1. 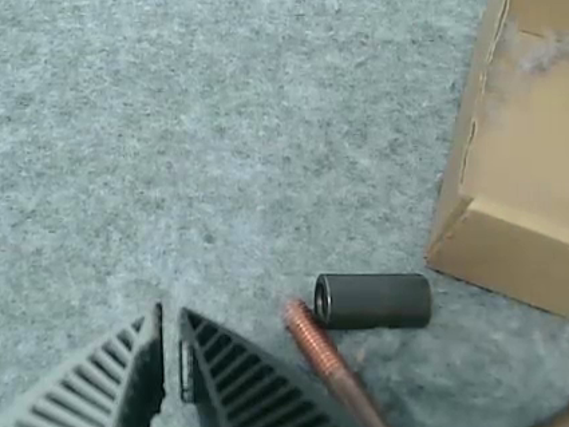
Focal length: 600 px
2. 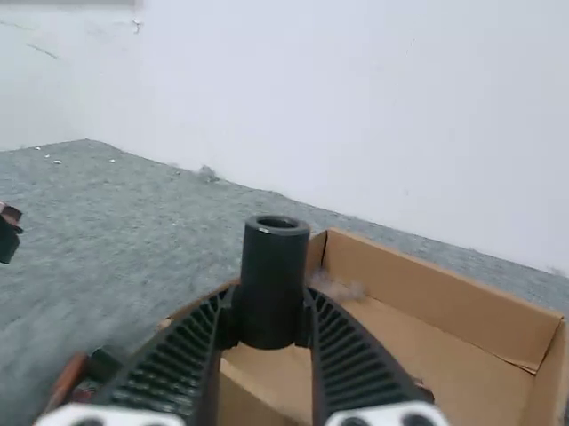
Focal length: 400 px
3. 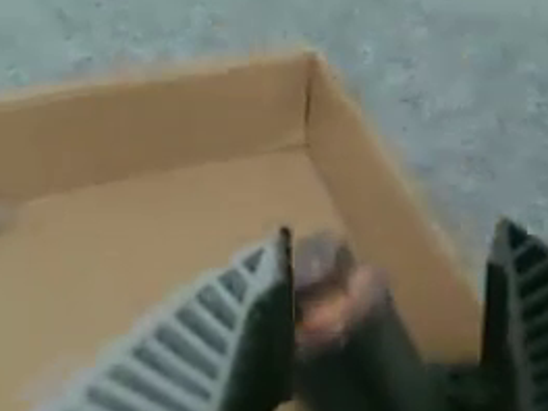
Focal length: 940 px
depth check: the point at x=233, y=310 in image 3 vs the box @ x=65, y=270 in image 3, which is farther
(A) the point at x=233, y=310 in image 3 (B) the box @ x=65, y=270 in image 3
B
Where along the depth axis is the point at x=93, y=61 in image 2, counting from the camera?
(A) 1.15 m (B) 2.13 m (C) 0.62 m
C
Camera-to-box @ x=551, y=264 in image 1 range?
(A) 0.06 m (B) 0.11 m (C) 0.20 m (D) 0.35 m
C
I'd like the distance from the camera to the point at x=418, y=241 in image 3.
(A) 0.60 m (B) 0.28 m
B
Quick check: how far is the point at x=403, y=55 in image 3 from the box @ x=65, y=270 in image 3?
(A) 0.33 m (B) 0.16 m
B
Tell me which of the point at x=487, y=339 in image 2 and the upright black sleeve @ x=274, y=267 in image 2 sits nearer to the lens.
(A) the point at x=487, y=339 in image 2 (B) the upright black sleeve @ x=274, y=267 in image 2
B
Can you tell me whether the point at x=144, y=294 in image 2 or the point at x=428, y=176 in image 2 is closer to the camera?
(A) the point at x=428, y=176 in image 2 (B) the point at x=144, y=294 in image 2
B
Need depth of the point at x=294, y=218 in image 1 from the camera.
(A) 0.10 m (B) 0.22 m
B
